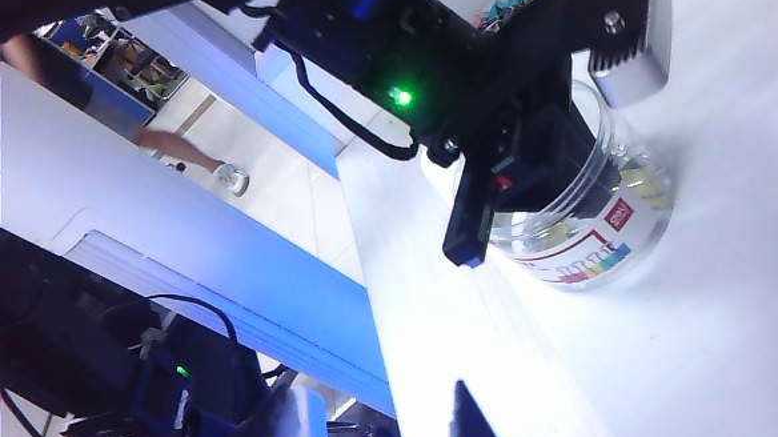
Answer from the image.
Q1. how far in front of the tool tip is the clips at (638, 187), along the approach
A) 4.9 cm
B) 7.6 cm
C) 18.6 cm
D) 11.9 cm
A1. C) 18.6 cm

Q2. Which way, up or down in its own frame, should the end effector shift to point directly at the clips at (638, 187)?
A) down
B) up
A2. A) down

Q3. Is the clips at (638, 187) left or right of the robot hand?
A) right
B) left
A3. A) right

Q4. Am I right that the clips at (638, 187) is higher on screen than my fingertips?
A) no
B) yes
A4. B) yes

